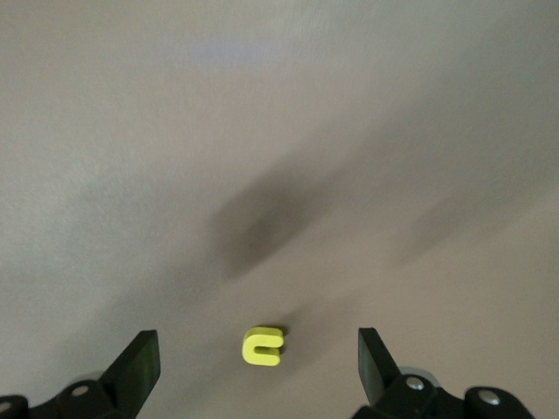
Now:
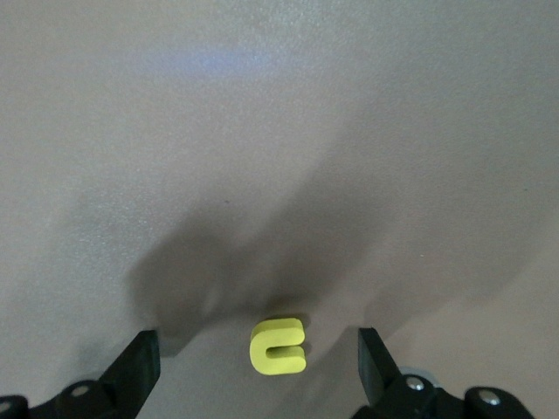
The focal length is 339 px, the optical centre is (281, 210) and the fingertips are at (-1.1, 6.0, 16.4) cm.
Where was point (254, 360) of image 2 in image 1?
[245, 354]
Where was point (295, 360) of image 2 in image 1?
[272, 357]
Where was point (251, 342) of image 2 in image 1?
[244, 342]
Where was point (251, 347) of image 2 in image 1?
[243, 345]
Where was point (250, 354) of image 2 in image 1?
[242, 349]
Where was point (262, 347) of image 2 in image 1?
[252, 345]
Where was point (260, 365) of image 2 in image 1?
[248, 357]
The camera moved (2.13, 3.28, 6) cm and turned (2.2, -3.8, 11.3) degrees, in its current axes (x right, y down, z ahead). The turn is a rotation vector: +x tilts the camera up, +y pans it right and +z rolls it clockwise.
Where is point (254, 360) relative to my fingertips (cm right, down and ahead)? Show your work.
In image 1: (245, 354)
Lens distortion: small
Without the rotation = (245, 354) rotated by (-2.2, 3.8, -11.3) degrees = (298, 371)
Shift in x = 298 − 254 = 44 px
Pixels from centre = 298 − 281 = 17 px
Depth = (focal length × move right − pixels from centre × move ahead) ÷ shift = (339 × 2.13 − 17 × 6) ÷ 44 = (722.07 − 102) ÷ 44 = 620.07 ÷ 44 = 14.1 cm
Right of the camera = (x − centre x) × depth ÷ focal length = (254 − 281) × 14.1 ÷ 339 = -1.1 cm
Down from the camera = (y − centre y) × depth ÷ focal length = (360 − 210) × 14.1 ÷ 339 = 6.2 cm
From the fingertips = (right, down, depth) − fingertips = (-1.1, 6.2, 14.1) − (-1.1, 6.0, 16.4) = (0.0, 0.2, -2.3) cm
Between the fingers? yes
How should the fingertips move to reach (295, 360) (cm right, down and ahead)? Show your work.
In image 1: (272, 357)
Lens distortion: small
Without the rotation = (272, 357) rotated by (-2.2, 3.8, -11.3) degrees = (325, 370)
Shift in x = 325 − 295 = 30 px
Pixels from centre = 325 − 281 = 44 px
Depth = (focal length × move right − pixels from centre × move ahead) ÷ shift = (339 × 2.13 − 44 × 6) ÷ 30 = (722.07 − 264) ÷ 30 = 458.07 ÷ 30 = 15.3 cm
Right of the camera = (x − centre x) × depth ÷ focal length = (295 − 281) × 15.3 ÷ 339 = 0.6 cm
Down from the camera = (y − centre y) × depth ÷ focal length = (360 − 210) × 15.3 ÷ 339 = 6.8 cm
From the fingertips = (right, down, depth) − fingertips = (0.6, 6.8, 15.3) − (-1.1, 6.0, 16.4) = (1.7, 0.8, -1.1) cm
Between the fingers? yes
